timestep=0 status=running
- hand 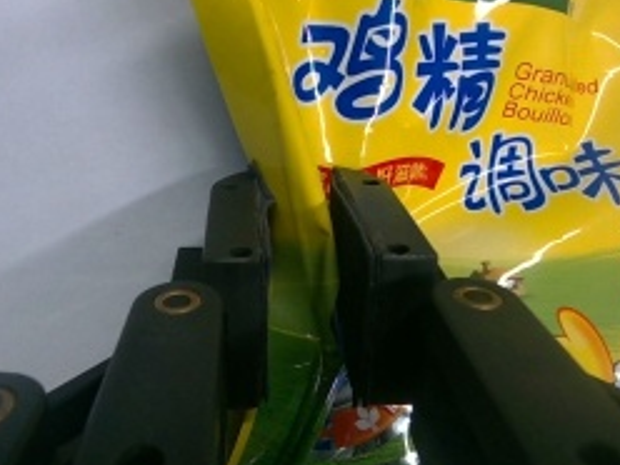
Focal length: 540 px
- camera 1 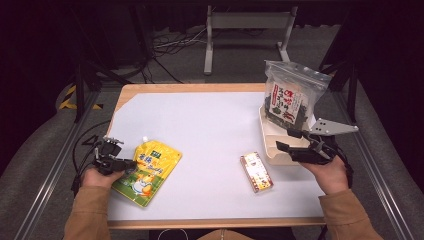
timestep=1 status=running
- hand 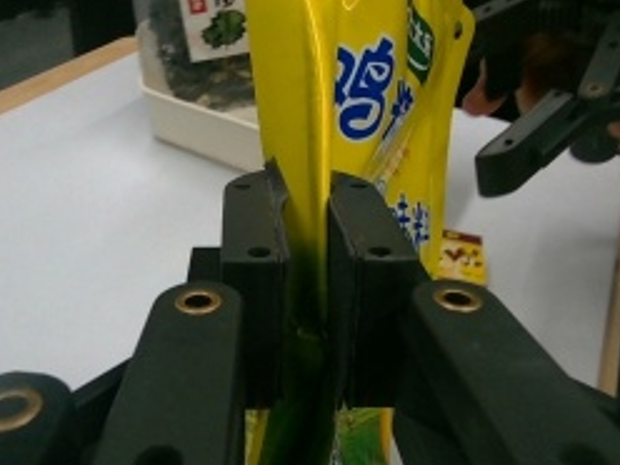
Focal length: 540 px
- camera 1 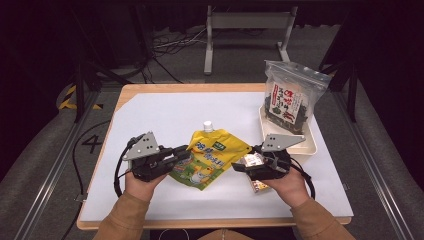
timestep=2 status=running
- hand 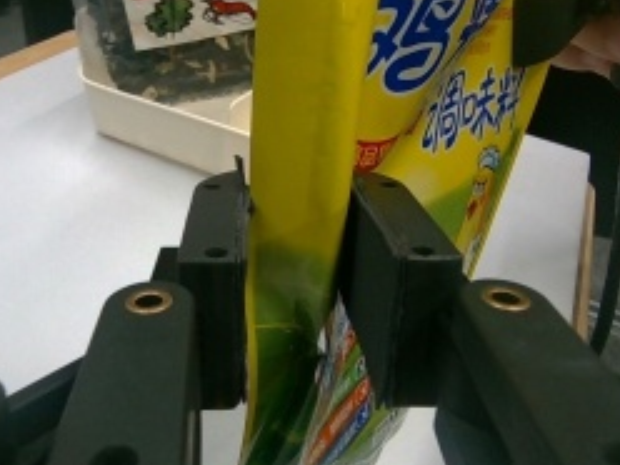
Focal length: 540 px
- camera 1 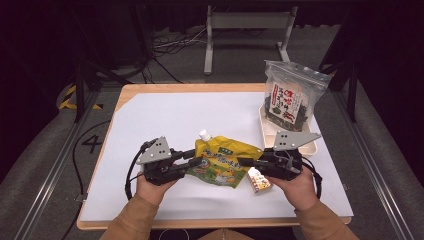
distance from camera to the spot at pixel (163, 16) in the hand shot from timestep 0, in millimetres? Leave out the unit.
108

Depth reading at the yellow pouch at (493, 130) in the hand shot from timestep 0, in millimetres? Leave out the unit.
111

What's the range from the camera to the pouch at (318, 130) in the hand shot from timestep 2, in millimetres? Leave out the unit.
92

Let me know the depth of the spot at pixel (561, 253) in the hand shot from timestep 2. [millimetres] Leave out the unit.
390

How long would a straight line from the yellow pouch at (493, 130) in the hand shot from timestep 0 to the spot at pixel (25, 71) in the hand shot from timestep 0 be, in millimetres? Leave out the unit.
90

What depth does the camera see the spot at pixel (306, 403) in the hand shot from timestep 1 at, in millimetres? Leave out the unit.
97

